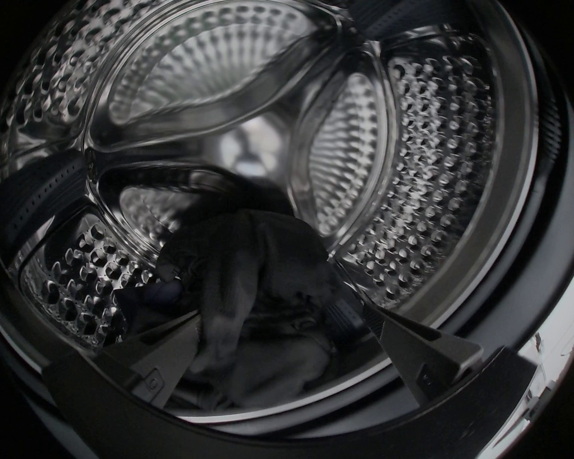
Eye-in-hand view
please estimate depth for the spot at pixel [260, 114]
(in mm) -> It's about 143 mm away.
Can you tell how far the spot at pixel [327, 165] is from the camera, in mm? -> Close to 213 mm.
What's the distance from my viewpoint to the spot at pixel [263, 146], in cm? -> About 16.4 cm.
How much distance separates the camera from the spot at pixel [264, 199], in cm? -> Roughly 20.2 cm from the viewpoint.
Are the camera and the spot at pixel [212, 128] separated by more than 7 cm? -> Yes
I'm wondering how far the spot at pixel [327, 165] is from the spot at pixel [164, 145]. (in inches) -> About 8.5 in.
